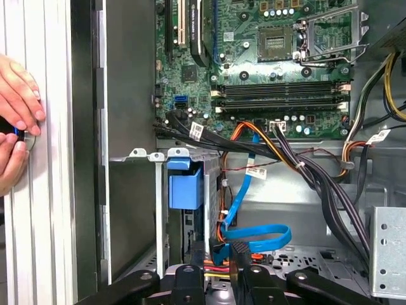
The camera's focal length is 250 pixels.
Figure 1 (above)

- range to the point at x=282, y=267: 29.5 cm
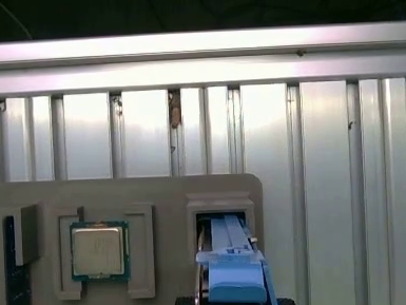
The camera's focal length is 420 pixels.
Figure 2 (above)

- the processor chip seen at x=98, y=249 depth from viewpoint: 26.0 cm
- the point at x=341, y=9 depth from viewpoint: 109.1 cm
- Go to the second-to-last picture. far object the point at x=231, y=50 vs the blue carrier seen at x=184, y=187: the point at x=231, y=50
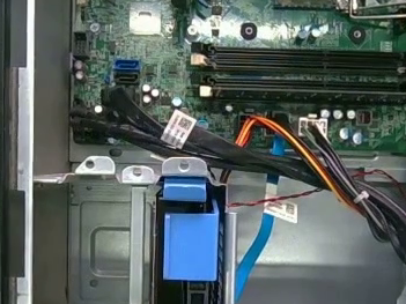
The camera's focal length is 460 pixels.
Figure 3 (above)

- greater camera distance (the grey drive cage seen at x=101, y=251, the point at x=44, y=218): the grey drive cage seen at x=101, y=251
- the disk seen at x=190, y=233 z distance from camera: 17.7 cm
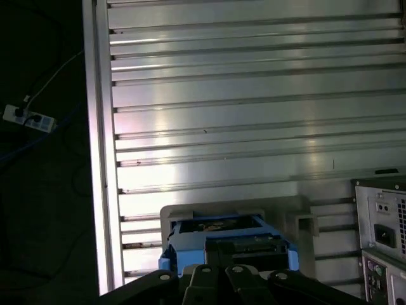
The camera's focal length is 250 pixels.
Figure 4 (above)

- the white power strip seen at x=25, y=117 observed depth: 115.4 cm
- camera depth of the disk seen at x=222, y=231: 25.8 cm
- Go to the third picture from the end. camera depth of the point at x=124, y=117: 28.3 cm
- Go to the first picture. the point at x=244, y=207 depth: 34.7 cm
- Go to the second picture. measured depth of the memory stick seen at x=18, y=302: 25.9 cm
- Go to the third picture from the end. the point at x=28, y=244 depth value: 26.0 cm
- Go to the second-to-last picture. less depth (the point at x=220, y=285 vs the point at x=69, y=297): the point at x=220, y=285
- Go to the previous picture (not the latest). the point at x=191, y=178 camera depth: 17.9 cm
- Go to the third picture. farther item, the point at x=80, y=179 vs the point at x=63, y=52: the point at x=63, y=52
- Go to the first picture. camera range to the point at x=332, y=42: 29.8 cm
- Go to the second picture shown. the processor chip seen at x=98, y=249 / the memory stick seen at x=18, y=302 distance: 6.0 cm
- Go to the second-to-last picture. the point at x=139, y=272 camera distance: 17.8 cm
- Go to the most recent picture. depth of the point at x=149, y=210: 36.5 cm
